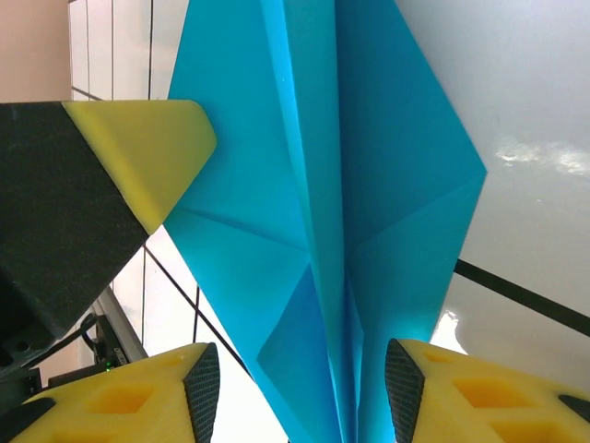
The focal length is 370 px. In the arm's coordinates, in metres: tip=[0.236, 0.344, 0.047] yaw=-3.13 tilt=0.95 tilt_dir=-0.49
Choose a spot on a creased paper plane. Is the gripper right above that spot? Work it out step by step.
Creased paper plane: at (276, 185)
Going straight down, the gripper lands at: (380, 331)
Error right in the image ≈ -0.024 m
Error up in the image ≈ 0.045 m
Image right, in the arm's axes = (cos(yaw), sin(yaw)) = (cos(-3.13), sin(-3.13)) = (-1.000, -0.012)
Image up, in the arm's axes = (-sin(yaw), cos(yaw)) = (0.012, -1.000)
Move = error right × image right + error up × image up = -0.024 × (-1.000, -0.012) + 0.045 × (0.012, -1.000) = (0.025, -0.045) m
New position = tip + move = (0.236, 0.344) + (0.025, -0.045) = (0.261, 0.299) m
Distance to move = √(0.025² + (-0.045)²) = 0.051 m
Lined up (within 0.02 m)? 0.051 ≥ 0.02, so no
